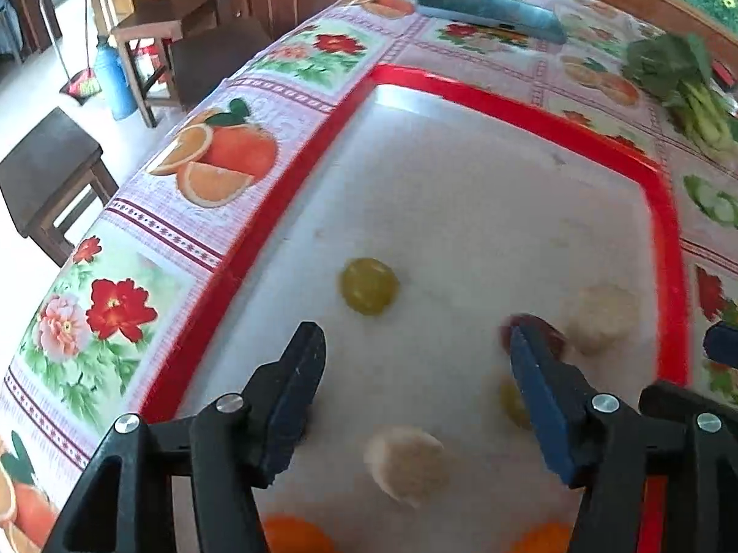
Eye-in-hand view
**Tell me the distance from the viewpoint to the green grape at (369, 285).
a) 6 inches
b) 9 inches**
a

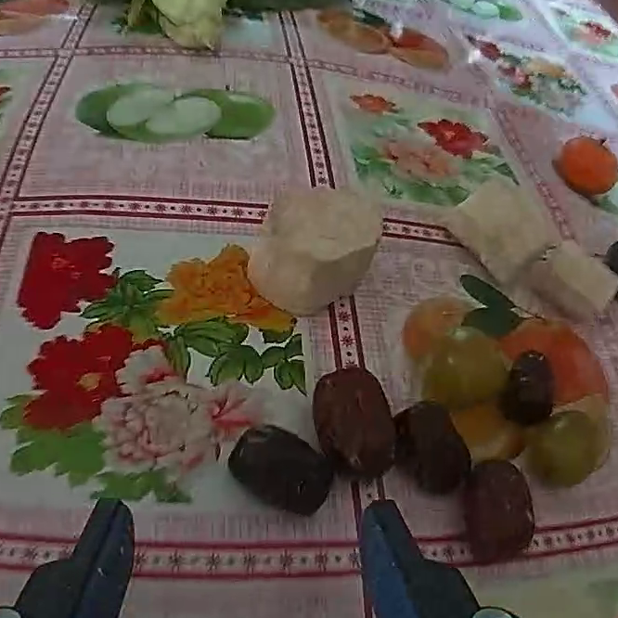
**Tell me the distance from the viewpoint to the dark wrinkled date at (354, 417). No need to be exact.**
6 inches

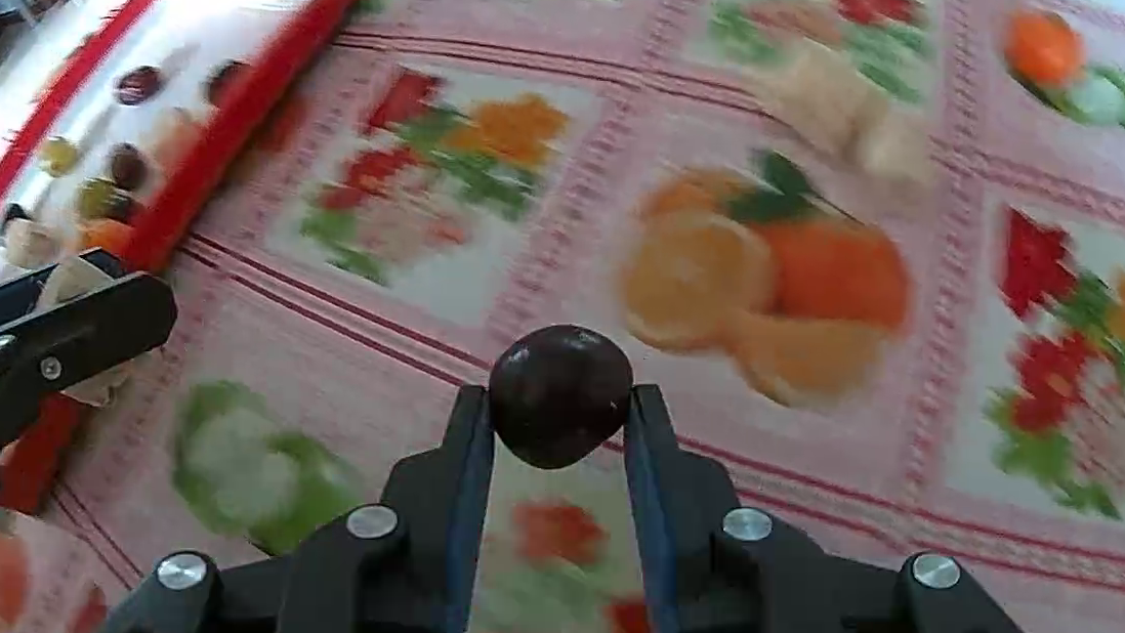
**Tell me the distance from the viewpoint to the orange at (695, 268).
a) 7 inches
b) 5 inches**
a

